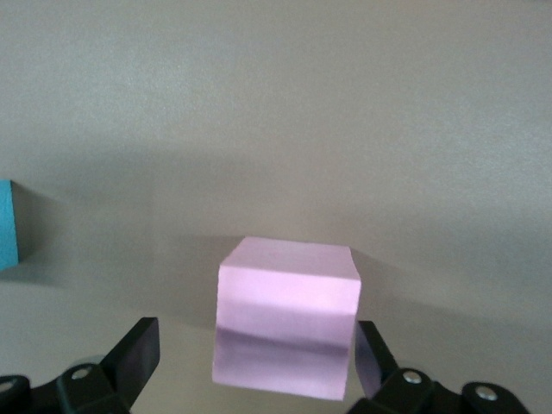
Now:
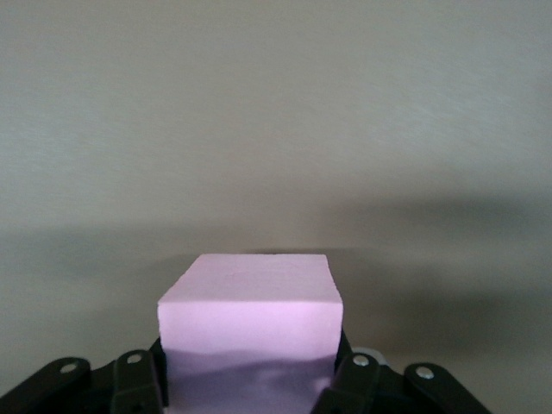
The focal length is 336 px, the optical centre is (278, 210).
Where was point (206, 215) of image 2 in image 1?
[458, 350]
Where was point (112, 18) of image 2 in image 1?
[435, 143]
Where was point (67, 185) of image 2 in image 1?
hidden
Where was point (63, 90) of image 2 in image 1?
[362, 198]
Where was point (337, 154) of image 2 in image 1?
out of view
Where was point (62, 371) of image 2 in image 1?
on the gripper
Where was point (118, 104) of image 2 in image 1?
[411, 226]
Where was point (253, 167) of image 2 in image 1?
[523, 322]
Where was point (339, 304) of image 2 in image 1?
moved
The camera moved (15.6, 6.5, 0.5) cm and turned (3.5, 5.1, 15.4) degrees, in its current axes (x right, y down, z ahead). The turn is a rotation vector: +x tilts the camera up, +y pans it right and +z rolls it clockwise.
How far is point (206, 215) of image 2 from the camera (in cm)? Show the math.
Same point in image 1: (458, 350)
Lens distortion: small
With the camera's turn undone = (458, 350) rotated by (-3.5, -5.1, -15.4) degrees = (457, 319)
Disparity in x = 457 - 206 = 251 px
Pixels from centre = 457 - 278 = 179 px
Depth = (focal length · move right - pixels from centre · move ahead) / disparity = (336 · 15.6 - 179 · 0.5) / 251 = (5241.6 - 89.5) / 251 = 5152.1 / 251 = 20.5 cm
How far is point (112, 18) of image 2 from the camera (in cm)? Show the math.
Same point in image 1: (435, 143)
Lens distortion: small
With the camera's turn undone = (435, 143) rotated by (-3.5, -5.1, -15.4) degrees = (379, 132)
Disparity in x = 379 - 112 = 267 px
Pixels from centre = 379 - 278 = 101 px
Depth = (focal length · move right - pixels from centre · move ahead) / disparity = (336 · 15.6 - 101 · 0.5) / 267 = (5241.6 - 50.5) / 267 = 5191.1 / 267 = 19.4 cm
